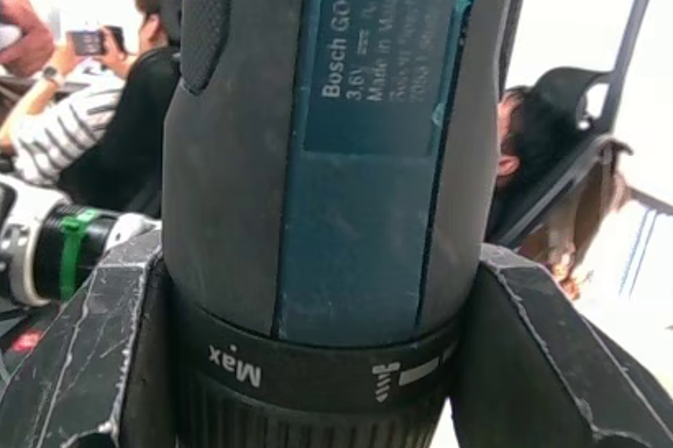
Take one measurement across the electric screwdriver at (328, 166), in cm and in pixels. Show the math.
Real span: about 3.6 cm
Endpoints: (164, 162), (492, 170)
Span in the image = sqrt((492 - 164)^2 + (170 - 162)^2) = 328 px
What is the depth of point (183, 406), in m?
0.08
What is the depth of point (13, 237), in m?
0.35
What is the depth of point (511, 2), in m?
0.06
